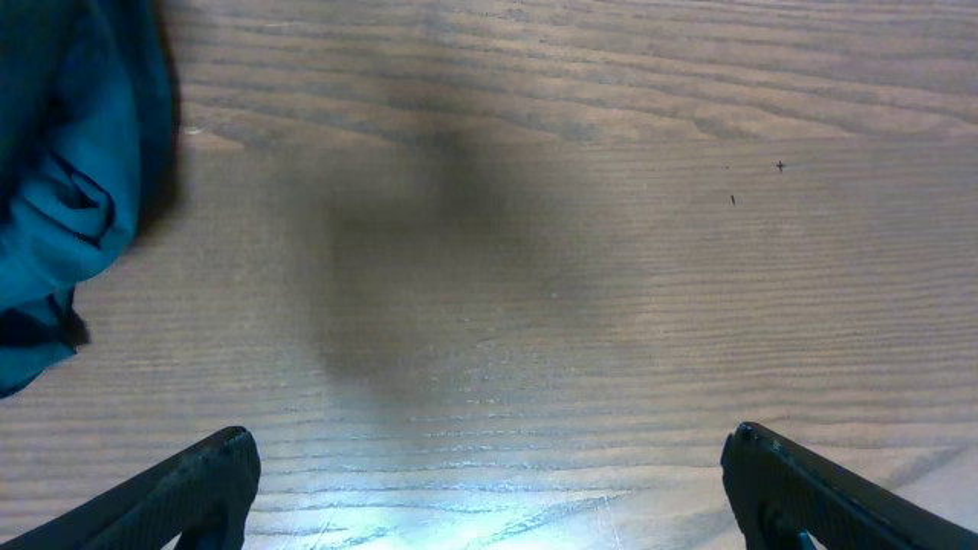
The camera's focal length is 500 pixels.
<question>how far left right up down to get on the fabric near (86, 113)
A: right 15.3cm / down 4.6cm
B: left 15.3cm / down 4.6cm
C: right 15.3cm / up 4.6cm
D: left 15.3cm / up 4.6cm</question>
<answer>D</answer>
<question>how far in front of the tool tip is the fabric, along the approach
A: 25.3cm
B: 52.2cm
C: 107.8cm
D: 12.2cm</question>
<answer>D</answer>
